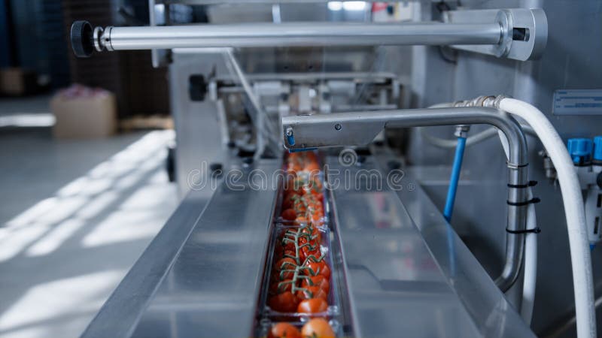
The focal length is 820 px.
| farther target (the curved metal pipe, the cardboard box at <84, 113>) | cardboard box |
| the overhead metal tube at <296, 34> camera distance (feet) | 4 |
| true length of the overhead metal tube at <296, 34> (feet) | 2 |
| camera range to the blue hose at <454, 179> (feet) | 5 |
